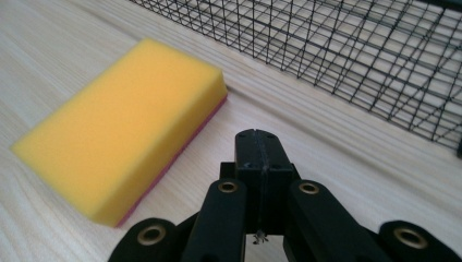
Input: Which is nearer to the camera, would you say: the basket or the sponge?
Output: sponge
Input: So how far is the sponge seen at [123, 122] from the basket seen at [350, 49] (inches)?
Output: 6.9
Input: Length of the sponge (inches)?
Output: 4.2
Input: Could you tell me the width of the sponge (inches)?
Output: 2.9
